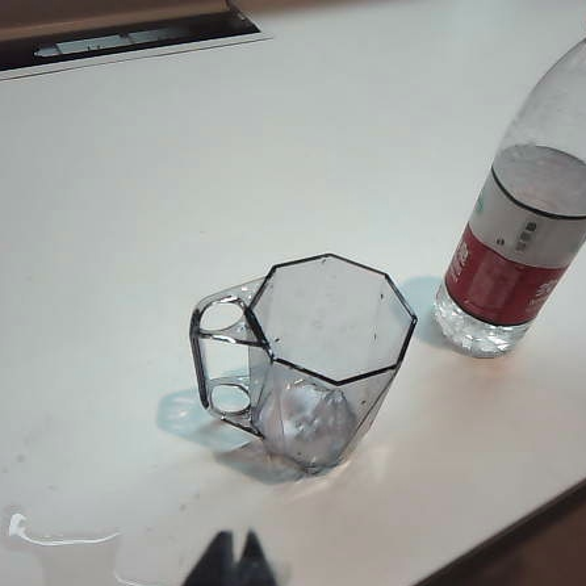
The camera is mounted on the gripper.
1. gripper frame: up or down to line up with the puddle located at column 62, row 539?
down
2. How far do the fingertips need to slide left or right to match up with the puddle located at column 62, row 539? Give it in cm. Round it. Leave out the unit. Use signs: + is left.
11
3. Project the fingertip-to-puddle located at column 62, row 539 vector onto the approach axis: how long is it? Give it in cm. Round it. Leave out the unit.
15
